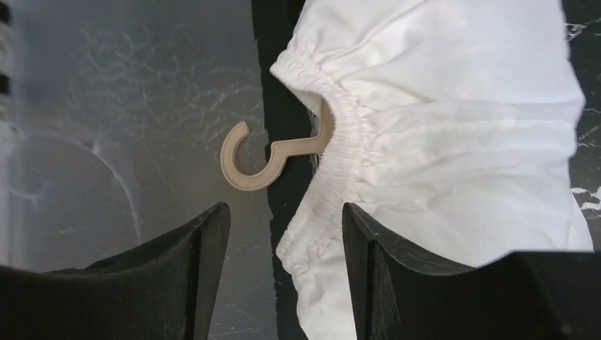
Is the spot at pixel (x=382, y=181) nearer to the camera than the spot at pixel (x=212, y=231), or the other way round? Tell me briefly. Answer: The spot at pixel (x=212, y=231) sits closer.
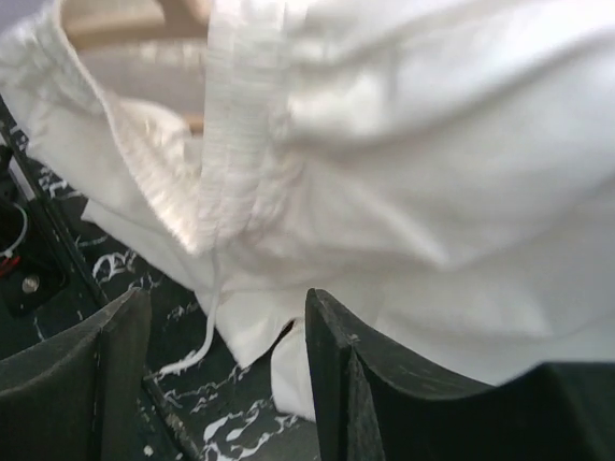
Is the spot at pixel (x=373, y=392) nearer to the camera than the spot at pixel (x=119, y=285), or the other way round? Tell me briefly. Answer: The spot at pixel (x=373, y=392) sits closer.
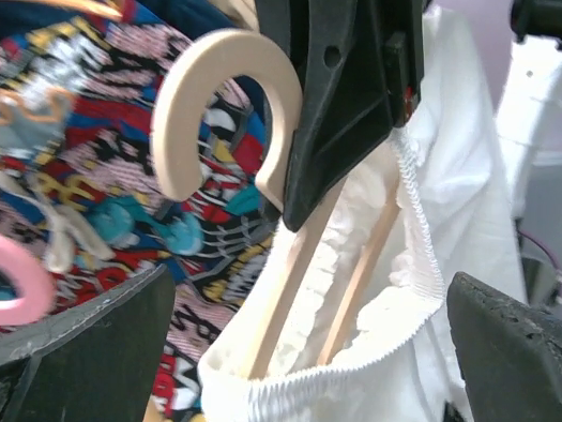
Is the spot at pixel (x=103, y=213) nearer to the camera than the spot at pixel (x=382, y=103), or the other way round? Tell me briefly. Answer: The spot at pixel (x=382, y=103) sits closer.
